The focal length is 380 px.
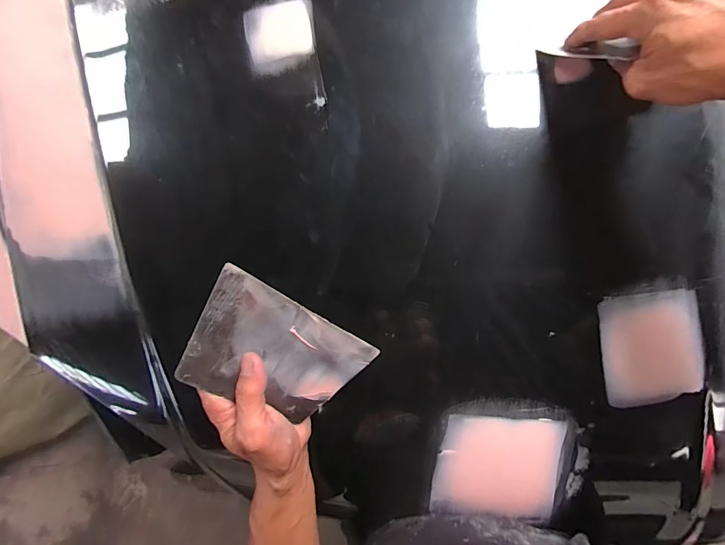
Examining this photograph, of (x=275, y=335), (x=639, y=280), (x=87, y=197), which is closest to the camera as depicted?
(x=275, y=335)

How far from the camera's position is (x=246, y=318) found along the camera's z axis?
0.903ft

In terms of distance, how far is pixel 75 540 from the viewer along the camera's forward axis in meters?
1.260

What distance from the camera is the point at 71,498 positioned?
1266 mm

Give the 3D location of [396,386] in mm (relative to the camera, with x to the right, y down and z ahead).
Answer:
(32, 107, 357)

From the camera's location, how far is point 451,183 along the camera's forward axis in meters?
0.353

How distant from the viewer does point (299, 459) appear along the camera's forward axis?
1.084 ft

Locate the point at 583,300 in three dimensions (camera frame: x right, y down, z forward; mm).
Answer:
(200, 25, 345)

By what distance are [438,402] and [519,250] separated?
15.9 centimetres

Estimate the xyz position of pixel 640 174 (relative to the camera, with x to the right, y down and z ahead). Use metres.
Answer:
(0.252, -0.088, 0.344)

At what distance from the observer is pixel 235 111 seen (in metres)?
0.360

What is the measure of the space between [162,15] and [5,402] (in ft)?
3.919

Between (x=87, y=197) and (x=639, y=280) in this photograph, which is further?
(x=87, y=197)

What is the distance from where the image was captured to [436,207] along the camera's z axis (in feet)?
1.162

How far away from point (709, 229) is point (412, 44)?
1.043 feet

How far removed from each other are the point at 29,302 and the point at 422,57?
0.472m

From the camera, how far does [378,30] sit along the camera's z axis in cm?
36.2

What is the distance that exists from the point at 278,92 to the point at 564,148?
273 millimetres

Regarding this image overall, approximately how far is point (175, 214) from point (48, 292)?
161mm

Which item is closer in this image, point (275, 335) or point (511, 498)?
point (275, 335)

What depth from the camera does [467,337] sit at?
1.158 feet

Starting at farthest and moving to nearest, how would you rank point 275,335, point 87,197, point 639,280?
point 87,197 > point 639,280 > point 275,335

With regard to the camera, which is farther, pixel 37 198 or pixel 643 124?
pixel 37 198
